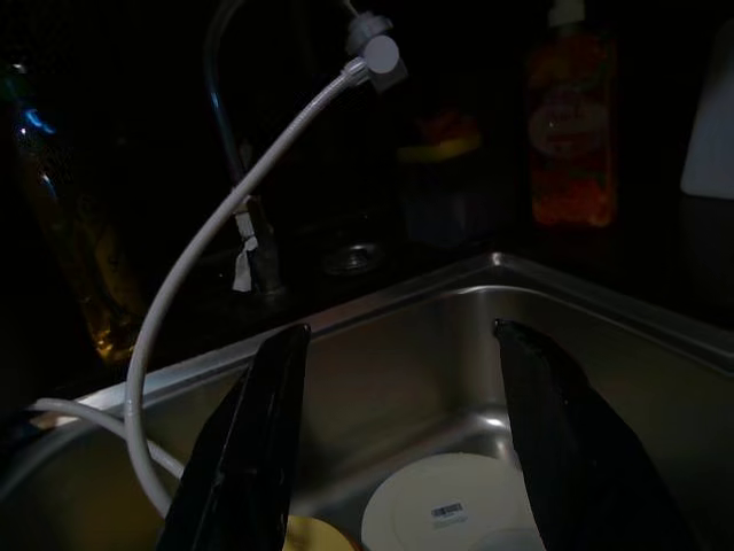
Operator: How far is the spot at (x=337, y=518) beyond the spot at (x=275, y=411) as seen from the camera?
1) 40.4 centimeters 2) 25.5 centimeters
Robot: 1) 40.4 centimeters
